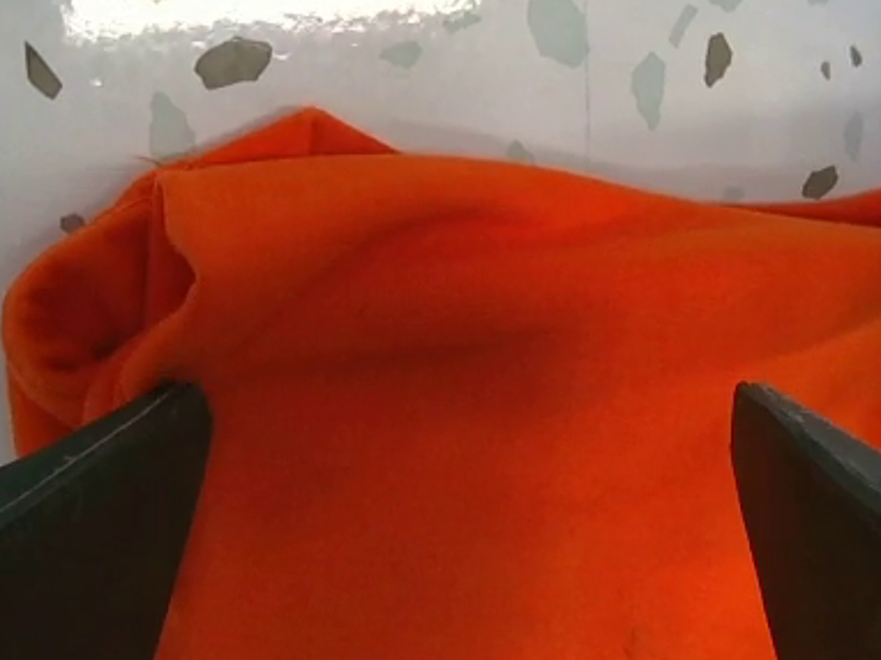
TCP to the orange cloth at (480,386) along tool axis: 17 millimetres
